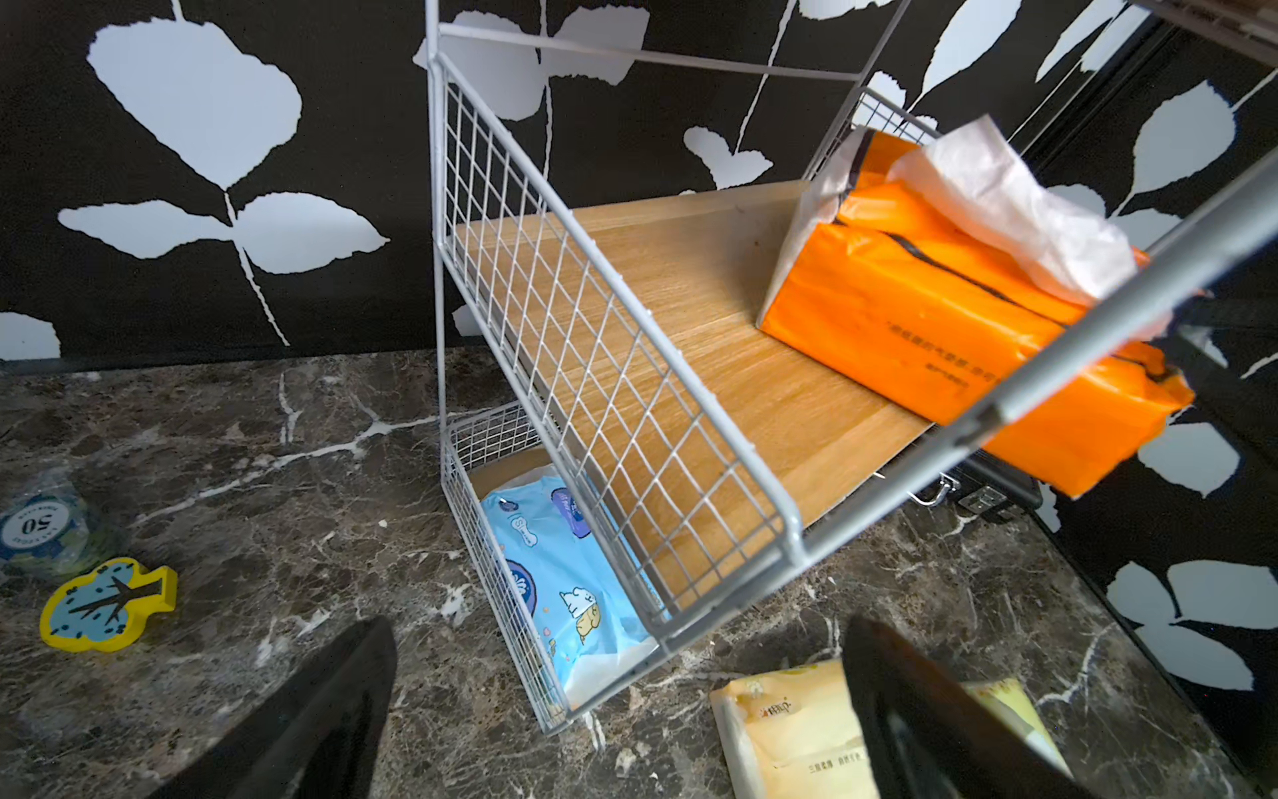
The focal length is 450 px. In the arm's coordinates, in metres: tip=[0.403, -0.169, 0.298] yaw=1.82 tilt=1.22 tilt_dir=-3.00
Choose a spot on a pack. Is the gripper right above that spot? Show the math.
Pack: pixel (934, 331)
Where the gripper would land: (505, 762)
Error right in the picture ~ 0.131 m
Error up in the picture ~ 0.119 m
Picture right, in the arm's axes = (cos(yaw), sin(yaw)) = (cos(1.82), sin(1.82)) = (-0.247, 0.969)
Picture up, in the arm's axes = (-sin(yaw), cos(yaw)) = (-0.969, -0.247)
Move = error right * picture right + error up * picture up = 0.131 * (-0.247, 0.969) + 0.119 * (-0.969, -0.247) = (-0.148, 0.098) m
Target = tip + move = (0.403, -0.169) + (-0.148, 0.098) = (0.255, -0.071) m
Length of the move = sqrt((-0.148)**2 + 0.098**2) = 0.178 m
Lined up (within 0.02 m)? 0.178 >= 0.02, so no
